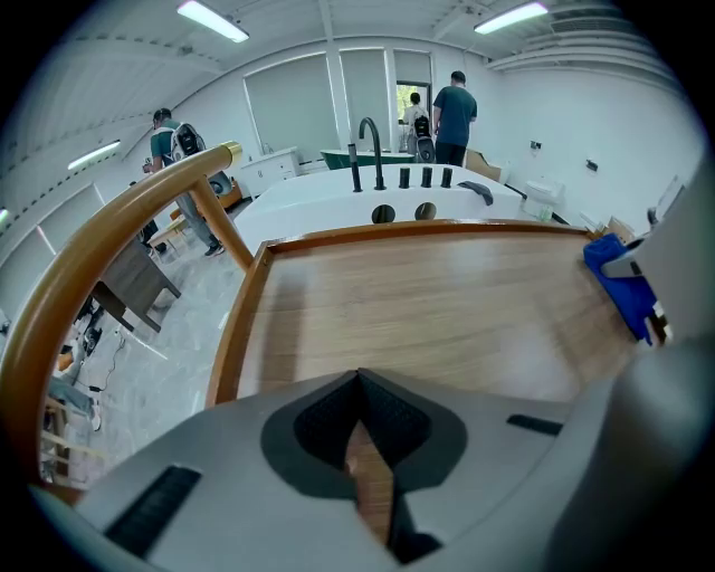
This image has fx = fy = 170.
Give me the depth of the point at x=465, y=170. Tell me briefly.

From where the picture was taken, the point at x=465, y=170 is about 38.5 inches away.

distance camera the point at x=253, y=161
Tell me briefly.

From where the picture was taken, the point at x=253, y=161 is about 89.3 inches away.

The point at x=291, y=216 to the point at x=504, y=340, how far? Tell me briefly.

From the point at x=291, y=216 to the point at x=504, y=340 it is 31.2 inches.

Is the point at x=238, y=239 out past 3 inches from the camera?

Yes

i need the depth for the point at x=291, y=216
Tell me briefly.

The distance between the lens and the point at x=291, y=216 is 27.0 inches.

